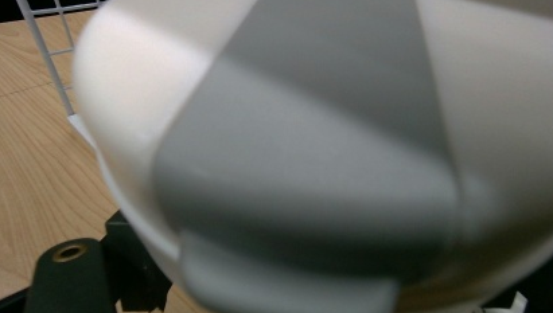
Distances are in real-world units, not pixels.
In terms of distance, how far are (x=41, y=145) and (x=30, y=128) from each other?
1.01 inches

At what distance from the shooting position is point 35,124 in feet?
0.761

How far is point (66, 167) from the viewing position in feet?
0.677

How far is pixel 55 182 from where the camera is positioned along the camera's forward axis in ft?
0.645

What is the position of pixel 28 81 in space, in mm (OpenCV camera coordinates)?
(-229, -70, 269)

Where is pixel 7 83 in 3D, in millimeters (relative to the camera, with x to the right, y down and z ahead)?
(-242, -65, 262)

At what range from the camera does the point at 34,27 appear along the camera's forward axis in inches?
7.00

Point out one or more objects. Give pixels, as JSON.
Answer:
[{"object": "cup", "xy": [315, 151]}]

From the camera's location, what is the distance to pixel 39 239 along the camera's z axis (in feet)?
0.549

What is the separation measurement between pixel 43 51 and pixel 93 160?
7.7 centimetres

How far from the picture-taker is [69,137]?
8.91 inches

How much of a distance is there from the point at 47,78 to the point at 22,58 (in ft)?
0.163

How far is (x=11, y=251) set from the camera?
6.32 inches

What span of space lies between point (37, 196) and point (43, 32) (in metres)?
0.253

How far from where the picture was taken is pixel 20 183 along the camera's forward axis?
192mm
